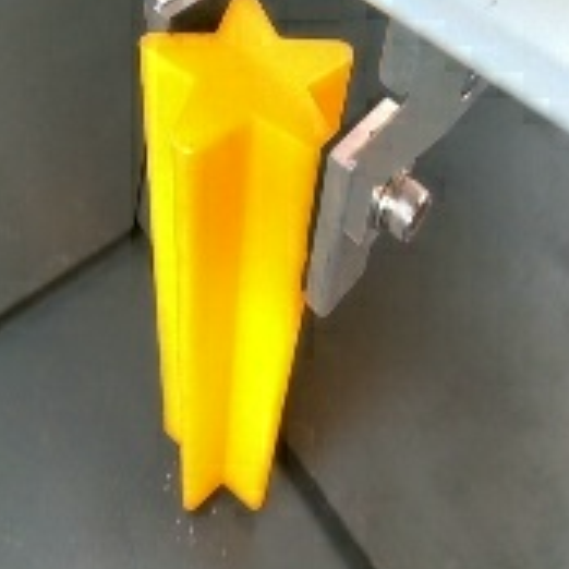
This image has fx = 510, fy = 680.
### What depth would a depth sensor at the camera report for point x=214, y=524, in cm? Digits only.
23.2

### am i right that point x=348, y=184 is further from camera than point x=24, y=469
no

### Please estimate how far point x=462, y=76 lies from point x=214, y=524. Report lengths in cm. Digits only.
18.6

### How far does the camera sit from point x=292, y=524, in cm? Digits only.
23.8

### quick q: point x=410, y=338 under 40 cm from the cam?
yes

